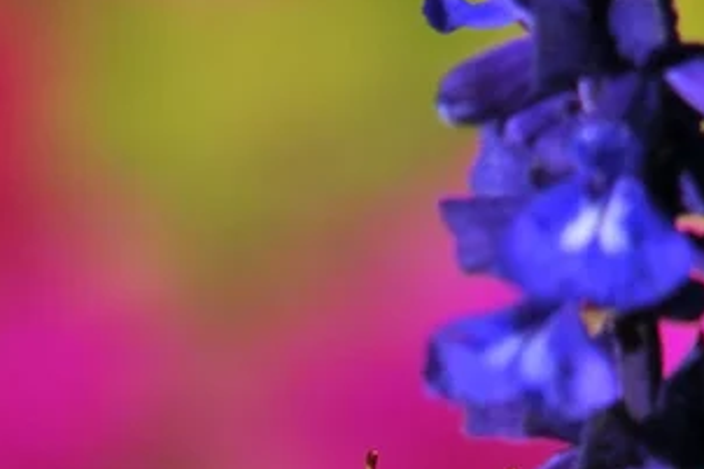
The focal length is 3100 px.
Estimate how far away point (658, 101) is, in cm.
25.3
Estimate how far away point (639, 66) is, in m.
0.253
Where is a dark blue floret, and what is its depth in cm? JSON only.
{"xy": [523, 372], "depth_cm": 24.5}
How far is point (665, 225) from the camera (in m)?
0.247
